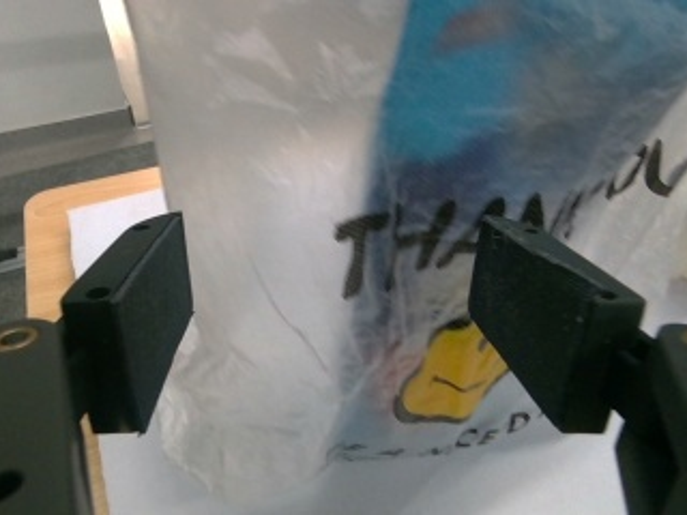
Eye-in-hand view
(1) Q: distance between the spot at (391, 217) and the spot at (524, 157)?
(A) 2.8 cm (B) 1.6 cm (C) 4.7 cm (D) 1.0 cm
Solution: (C)
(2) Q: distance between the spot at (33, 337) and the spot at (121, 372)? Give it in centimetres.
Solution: 1.5 cm.
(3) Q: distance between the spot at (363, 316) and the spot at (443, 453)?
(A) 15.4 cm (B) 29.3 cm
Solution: (A)
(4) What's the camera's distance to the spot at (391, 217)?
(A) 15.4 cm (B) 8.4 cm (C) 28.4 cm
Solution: (A)
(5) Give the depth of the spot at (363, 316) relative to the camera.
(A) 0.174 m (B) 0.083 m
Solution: (A)
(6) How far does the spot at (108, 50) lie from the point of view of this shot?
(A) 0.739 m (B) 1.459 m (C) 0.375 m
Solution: (B)
